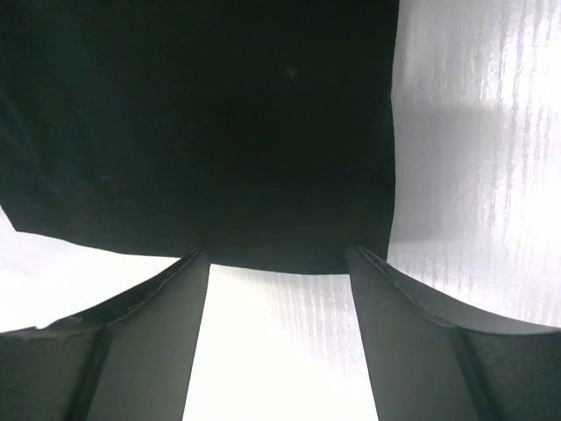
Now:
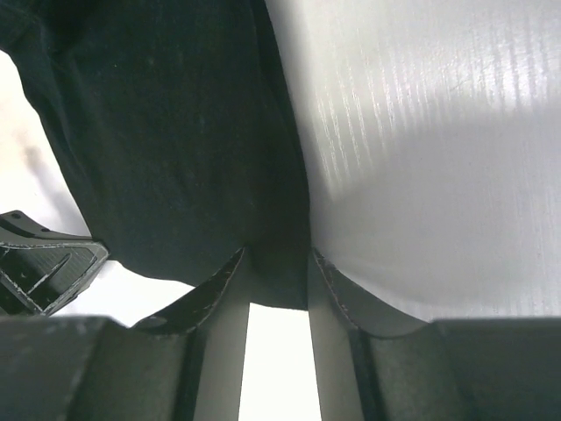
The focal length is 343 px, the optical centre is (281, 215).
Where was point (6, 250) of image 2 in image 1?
out of view
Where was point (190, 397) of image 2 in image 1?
on the gripper
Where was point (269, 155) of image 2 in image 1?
[360, 113]
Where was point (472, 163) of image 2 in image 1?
out of view
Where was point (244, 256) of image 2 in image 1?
on the gripper
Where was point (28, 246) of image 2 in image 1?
out of view
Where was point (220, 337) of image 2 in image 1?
on the gripper
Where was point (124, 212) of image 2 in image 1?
[93, 176]
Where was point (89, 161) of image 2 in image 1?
[34, 106]
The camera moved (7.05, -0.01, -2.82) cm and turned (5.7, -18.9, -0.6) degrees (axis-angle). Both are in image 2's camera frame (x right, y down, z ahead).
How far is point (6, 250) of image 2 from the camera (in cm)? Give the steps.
Match in image 1: out of view, so can't triangulate
Depth by eye ≈ 28.3 cm
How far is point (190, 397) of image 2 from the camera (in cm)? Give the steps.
Match in image 1: it moves with the camera, so can't triangulate
Depth by eye ≈ 5.8 cm
